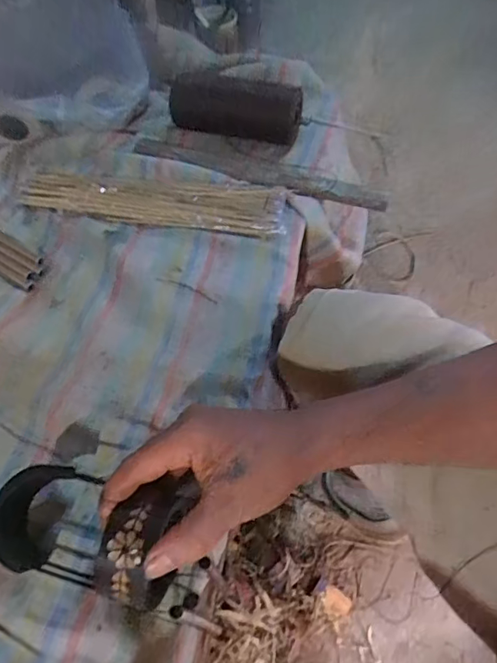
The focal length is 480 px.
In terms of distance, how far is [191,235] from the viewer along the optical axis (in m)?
0.49

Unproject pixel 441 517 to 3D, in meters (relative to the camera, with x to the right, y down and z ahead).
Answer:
(0.156, 0.150, 0.384)

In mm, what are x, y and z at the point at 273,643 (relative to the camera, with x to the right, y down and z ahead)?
(38, 476, 726)

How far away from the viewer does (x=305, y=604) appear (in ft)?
2.52

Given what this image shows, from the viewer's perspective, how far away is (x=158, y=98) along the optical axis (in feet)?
1.93

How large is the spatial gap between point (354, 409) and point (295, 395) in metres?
0.09

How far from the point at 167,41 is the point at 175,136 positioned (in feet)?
0.40

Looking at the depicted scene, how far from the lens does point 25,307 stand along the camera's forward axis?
1.506ft

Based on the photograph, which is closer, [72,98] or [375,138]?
[72,98]

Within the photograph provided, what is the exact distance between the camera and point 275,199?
0.51 meters

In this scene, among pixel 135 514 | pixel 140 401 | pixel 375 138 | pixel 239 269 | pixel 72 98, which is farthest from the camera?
pixel 375 138

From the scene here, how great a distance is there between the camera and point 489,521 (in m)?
0.37

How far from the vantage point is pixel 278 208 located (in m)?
0.51

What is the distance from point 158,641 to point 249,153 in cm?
47.4

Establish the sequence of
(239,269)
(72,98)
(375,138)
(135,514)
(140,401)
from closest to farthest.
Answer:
(135,514) → (140,401) → (239,269) → (72,98) → (375,138)

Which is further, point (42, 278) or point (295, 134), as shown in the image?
point (295, 134)

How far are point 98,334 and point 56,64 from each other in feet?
1.11

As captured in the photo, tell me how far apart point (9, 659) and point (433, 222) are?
1.04m

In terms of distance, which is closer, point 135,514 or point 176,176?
point 135,514

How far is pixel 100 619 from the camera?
31.0 cm

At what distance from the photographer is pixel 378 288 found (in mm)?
946

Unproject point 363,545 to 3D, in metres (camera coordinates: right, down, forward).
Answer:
(0.198, 0.369, 0.821)

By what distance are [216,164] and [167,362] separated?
0.814ft
